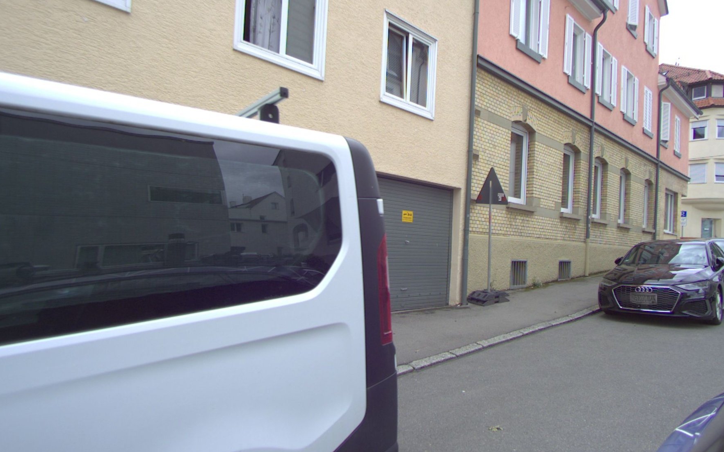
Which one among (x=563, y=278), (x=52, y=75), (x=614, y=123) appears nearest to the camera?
(x=52, y=75)

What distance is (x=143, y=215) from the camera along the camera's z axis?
1.17 m

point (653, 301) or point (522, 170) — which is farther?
point (522, 170)

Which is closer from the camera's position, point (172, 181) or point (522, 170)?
point (172, 181)

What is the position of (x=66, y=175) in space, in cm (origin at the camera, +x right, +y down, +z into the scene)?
(-80, -13, 111)

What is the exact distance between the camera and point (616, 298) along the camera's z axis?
289 inches

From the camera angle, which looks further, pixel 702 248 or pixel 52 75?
pixel 702 248

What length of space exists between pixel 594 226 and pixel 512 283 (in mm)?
5091

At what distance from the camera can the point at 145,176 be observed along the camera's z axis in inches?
47.4

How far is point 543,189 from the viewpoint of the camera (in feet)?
35.5

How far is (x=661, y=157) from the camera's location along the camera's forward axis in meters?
17.1

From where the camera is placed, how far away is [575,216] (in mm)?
11998

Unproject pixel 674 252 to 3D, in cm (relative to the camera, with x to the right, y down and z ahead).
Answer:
(727, 59, 945)

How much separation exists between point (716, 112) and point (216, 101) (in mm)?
38656

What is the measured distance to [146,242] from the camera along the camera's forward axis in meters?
1.19

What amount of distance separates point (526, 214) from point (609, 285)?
3.05 meters

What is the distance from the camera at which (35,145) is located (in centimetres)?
106

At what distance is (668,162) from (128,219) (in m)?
22.0

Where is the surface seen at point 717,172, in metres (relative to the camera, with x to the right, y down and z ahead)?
(25.22, -3.66, 28.96)

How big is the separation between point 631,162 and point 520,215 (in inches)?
311

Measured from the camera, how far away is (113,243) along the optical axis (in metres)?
1.11

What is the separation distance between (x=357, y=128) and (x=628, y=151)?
661 inches

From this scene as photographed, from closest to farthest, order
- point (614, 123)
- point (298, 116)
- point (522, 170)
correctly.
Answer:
point (298, 116) < point (522, 170) < point (614, 123)
